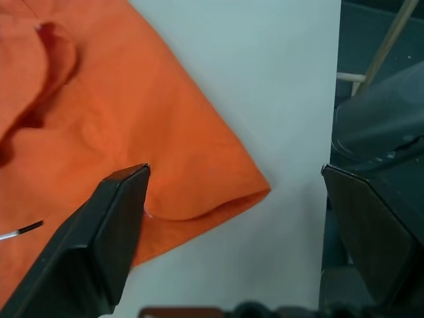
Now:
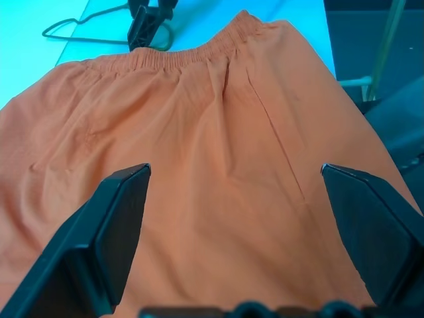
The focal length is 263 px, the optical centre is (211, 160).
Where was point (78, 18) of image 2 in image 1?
out of view
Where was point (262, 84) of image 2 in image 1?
out of view
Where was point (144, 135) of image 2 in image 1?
[101, 29]
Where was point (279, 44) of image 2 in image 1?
out of view
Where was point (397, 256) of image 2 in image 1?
on the gripper
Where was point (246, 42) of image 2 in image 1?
out of view
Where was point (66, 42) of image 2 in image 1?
out of view
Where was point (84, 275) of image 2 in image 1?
on the gripper
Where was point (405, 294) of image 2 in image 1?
on the gripper
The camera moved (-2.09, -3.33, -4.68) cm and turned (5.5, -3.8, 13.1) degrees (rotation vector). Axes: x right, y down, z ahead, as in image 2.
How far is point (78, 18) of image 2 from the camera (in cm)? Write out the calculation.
Match in image 1: out of view, so can't triangulate
Estimated depth ~ 45.4 cm
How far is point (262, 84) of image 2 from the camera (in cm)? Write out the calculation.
Match in image 1: out of view, so can't triangulate
Estimated depth ~ 22.3 cm
